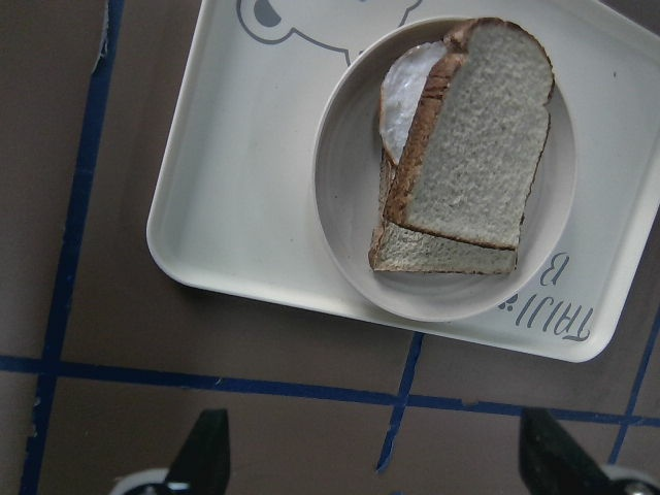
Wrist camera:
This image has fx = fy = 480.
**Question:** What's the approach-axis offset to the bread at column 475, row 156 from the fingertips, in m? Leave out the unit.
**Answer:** 0.138

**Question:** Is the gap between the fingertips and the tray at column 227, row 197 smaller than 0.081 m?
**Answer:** No

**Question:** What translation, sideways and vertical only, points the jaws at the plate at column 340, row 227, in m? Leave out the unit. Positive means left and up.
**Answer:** (+0.008, +0.054)

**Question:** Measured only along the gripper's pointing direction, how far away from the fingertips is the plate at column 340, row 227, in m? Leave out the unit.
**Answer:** 0.169

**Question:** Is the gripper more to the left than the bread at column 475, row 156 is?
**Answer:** Yes

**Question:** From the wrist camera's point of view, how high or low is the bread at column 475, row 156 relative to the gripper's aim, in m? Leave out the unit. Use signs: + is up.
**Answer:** +0.098

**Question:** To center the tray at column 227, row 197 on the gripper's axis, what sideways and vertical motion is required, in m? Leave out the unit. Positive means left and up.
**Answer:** (+0.079, +0.074)

